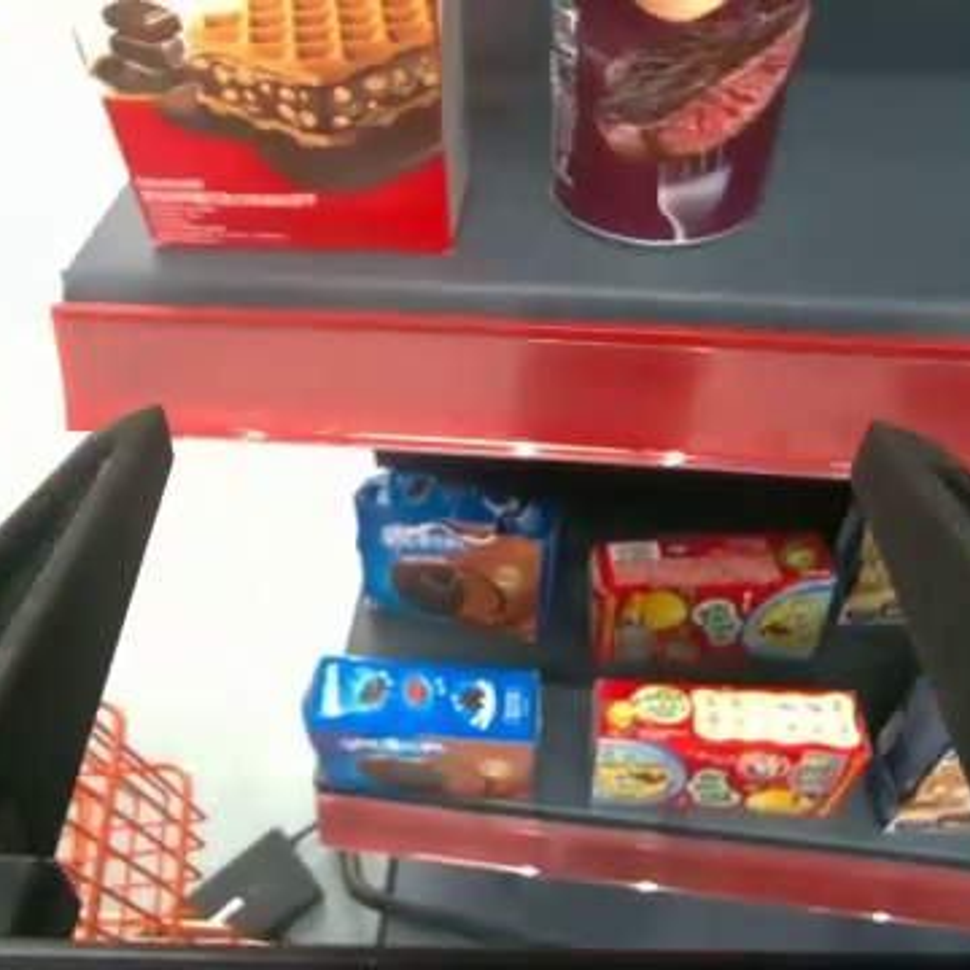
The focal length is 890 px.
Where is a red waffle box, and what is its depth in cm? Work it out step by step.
Position in the image: (745, 750)
Opposite edges: (596, 742), (868, 755)
Apparent size = √((868 − 596)² + (755 − 742)²) = 272 px
Real size ≈ 14.3 cm
Distance from the camera = focal length × real size ÷ apparent size = 890 × 14.3 ÷ 272 = 46.8 cm
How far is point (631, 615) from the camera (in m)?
0.573
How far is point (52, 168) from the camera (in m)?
2.031
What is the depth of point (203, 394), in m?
0.261
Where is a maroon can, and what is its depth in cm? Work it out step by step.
Position in the image: (666, 66)
Opposite edges: (553, 122), (777, 122)
Apparent size = 777 − 553 = 224 px
Real size ≈ 5.9 cm
Distance from the camera = focal length × real size ÷ apparent size = 890 × 5.9 ÷ 224 = 23.4 cm
